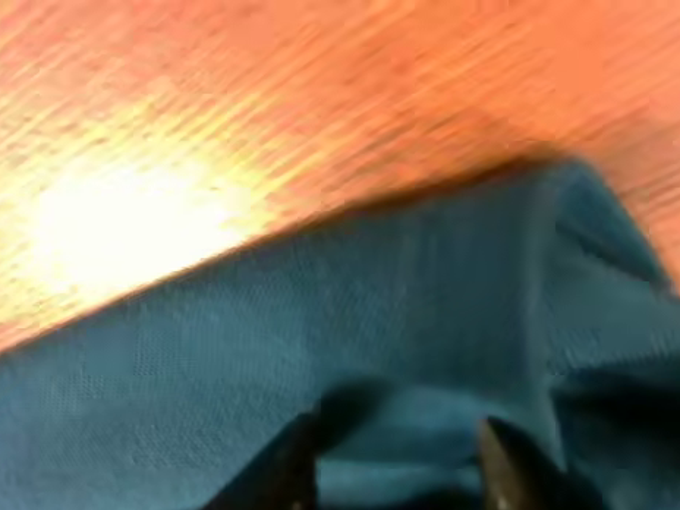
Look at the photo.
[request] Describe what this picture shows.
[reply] A blurry close-up shows a dark blue-grey piece of fabric lying on a shiny orange-brown wooden surface, with dark gripper fingers at the bottom edge.
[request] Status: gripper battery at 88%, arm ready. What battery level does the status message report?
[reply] 88%
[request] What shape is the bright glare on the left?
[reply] It is a rough, soft-edged oval.
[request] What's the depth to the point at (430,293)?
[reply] ~9.0cm.
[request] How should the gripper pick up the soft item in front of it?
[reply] Pinch a raised fold of the cloth and lift it slowly.
